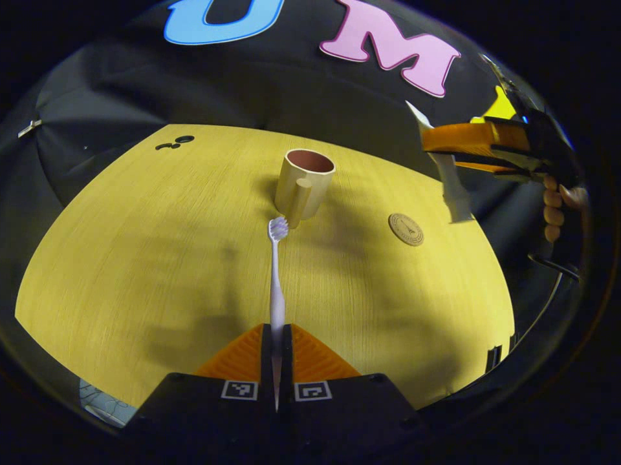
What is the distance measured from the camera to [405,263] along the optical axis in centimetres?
33.0

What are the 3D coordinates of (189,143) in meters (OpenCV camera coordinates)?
(-0.292, -0.259, 0.408)

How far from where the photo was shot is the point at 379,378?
6.6cm

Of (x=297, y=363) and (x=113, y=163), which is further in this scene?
(x=113, y=163)

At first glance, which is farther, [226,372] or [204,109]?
[204,109]

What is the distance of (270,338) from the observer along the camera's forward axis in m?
0.113

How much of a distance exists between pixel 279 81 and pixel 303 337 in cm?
56.3

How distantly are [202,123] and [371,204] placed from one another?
54.7 centimetres

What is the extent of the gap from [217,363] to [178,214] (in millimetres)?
262

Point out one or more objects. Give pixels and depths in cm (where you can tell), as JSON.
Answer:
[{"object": "round coaster", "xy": [405, 229], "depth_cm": 39.4}, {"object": "worktop", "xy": [125, 258], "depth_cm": 18.6}, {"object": "toothbrush", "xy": [275, 278]}, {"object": "cup", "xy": [305, 186], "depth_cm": 23.2}]

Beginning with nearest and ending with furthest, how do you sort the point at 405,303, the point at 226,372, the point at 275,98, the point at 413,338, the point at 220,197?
1. the point at 226,372
2. the point at 413,338
3. the point at 405,303
4. the point at 220,197
5. the point at 275,98

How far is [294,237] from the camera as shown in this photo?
298 mm

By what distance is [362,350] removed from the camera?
206 mm

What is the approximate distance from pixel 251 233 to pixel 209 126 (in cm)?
48.1

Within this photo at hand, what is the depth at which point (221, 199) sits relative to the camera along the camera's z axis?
309 millimetres

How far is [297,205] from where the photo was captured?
0.834ft

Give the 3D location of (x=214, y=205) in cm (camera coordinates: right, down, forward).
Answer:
(-14.8, -4.9, 29.6)

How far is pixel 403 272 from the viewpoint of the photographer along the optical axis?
31.6 centimetres
